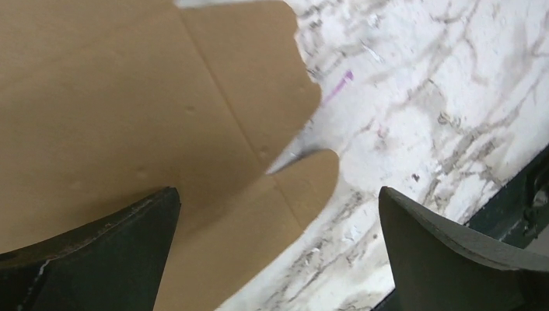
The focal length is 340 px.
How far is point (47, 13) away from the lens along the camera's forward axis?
0.382ft

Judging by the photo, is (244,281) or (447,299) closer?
(447,299)

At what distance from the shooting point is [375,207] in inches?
9.21

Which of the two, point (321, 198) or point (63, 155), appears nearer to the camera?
point (63, 155)

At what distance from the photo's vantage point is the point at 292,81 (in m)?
0.17

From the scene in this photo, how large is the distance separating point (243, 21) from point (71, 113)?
3.07 inches

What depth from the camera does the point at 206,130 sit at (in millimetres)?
157

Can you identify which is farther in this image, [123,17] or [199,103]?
[199,103]

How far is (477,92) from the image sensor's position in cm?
24.9

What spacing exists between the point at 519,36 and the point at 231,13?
24.0cm

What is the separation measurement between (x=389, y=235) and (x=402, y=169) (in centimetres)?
11.5

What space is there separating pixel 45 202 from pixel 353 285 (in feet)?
0.67

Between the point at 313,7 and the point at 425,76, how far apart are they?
0.10 meters

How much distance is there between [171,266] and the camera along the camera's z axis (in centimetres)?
17.1

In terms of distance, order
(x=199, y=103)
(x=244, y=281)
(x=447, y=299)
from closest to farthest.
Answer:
1. (x=447, y=299)
2. (x=199, y=103)
3. (x=244, y=281)

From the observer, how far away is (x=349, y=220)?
0.23 m

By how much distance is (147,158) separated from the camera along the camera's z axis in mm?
148

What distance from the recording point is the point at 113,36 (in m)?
0.13

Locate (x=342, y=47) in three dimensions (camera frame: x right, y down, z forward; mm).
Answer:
(36, -57, 177)

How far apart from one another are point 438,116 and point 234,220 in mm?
162

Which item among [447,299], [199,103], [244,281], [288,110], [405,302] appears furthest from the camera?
[244,281]

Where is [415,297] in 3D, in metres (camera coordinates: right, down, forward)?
(0.045, 0.045, 0.104)

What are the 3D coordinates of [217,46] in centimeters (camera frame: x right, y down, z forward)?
(-2.5, -4.7, 14.6)
